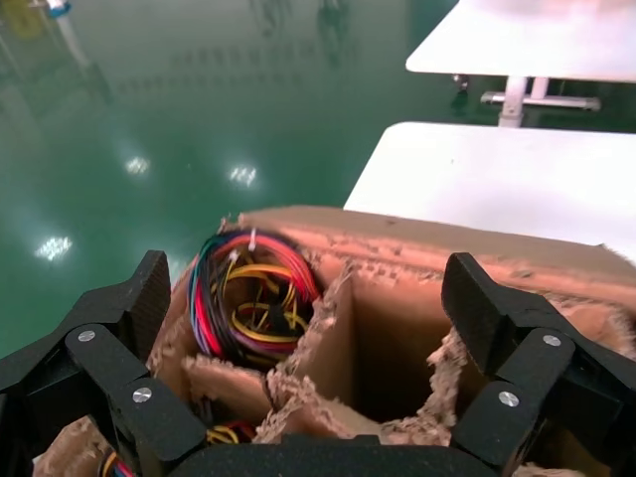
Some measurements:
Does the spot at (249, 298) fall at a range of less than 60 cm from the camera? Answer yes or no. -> yes
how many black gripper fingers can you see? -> there are two black gripper fingers, one on each side.
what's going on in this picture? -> a black gripper is held over a worn cardboard box with dividers that has bundles of colorful wires in it, with a shiny green floor and white tables behind.
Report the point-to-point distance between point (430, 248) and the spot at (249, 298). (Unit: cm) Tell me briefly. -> Roughly 13.4 cm.
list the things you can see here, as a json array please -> ["black gripper", "cardboard box", "cardboard dividers", "coiled colorful wires", "white tables", "green floor"]
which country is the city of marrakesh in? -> morocco
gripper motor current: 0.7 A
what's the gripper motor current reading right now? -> the gripper motor current is 0.7 A.
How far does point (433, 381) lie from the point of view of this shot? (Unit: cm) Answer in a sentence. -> That's 22.3 cm.
